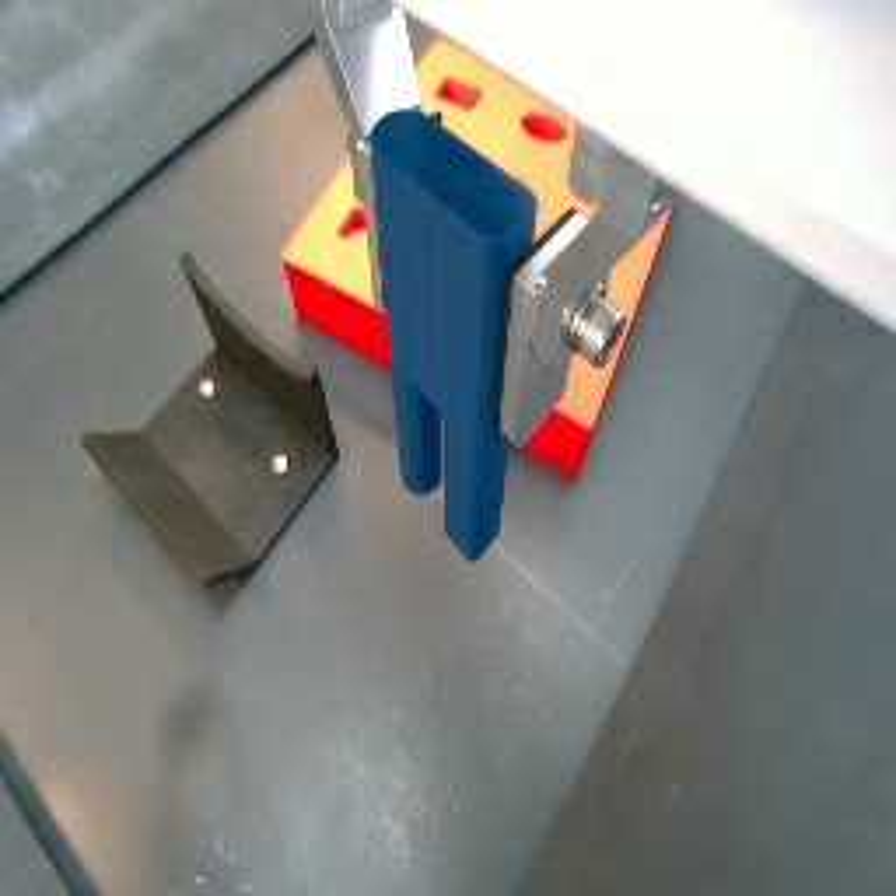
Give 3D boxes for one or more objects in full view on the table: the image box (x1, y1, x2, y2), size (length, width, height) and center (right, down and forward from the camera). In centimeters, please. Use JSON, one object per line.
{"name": "black metal bracket", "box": [84, 256, 340, 584], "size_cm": [11.9, 10.4, 5.9], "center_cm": [-15.0, -0.5, 34.3]}

